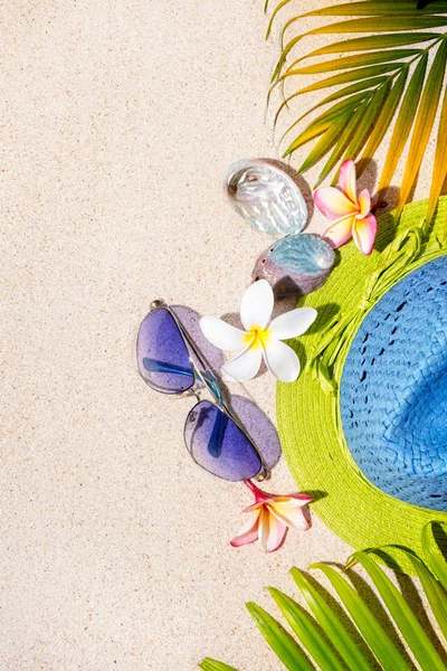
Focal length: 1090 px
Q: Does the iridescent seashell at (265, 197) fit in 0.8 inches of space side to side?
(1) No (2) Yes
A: (1)
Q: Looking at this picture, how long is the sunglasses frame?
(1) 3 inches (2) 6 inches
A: (2)
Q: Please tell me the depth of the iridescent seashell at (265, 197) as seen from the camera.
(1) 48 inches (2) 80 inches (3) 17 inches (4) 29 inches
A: (4)
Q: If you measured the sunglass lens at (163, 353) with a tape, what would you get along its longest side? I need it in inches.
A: 2 inches
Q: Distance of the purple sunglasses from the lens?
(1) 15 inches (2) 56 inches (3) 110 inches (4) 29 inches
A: (4)
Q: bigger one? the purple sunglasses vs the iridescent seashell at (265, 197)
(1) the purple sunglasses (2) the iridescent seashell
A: (1)
